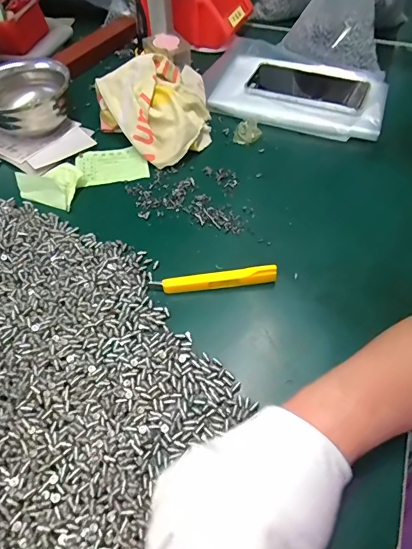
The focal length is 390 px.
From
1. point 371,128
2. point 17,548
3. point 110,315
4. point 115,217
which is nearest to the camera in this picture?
point 17,548

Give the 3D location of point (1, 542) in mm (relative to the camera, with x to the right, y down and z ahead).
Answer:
(-139, 182, 266)

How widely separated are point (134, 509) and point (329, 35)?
2.011 ft

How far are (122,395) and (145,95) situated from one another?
373 millimetres

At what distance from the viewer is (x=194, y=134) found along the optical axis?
496 millimetres

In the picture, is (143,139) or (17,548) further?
(143,139)

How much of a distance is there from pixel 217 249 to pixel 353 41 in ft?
1.28

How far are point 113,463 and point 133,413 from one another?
0.130 ft

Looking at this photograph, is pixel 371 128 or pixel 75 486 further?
pixel 371 128

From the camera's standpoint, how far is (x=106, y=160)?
51.8cm

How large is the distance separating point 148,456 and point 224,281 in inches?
6.74

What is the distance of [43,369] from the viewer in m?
0.35

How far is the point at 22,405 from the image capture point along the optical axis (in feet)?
1.06

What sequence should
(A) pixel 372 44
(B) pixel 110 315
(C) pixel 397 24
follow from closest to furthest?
(B) pixel 110 315
(A) pixel 372 44
(C) pixel 397 24

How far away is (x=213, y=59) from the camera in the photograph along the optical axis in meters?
0.67

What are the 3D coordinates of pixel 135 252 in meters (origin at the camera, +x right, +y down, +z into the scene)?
(-0.077, -0.024, 0.425)

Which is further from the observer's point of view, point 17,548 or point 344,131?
point 344,131

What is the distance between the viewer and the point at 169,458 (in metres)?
0.30

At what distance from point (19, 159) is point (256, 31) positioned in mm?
503

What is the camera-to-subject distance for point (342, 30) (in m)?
0.55

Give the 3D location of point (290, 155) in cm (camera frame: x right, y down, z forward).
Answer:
(11.1, -15.7, 51.4)

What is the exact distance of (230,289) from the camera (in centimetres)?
39.7

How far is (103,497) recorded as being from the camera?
0.938 feet
